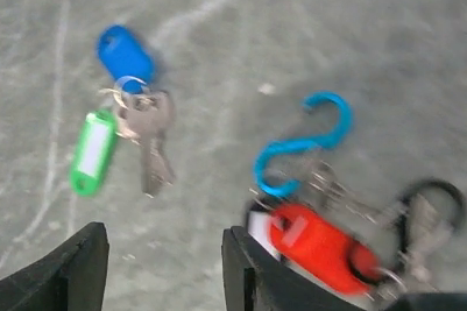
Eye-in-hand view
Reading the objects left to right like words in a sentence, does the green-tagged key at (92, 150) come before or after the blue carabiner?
before

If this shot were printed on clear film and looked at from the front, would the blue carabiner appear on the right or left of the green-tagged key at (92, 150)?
right

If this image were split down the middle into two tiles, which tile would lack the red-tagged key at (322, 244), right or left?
left

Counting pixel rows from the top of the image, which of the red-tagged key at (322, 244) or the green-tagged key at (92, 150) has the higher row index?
the red-tagged key

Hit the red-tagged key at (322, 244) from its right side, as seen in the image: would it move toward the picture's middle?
yes

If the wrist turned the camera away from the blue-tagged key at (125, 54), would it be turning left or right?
right

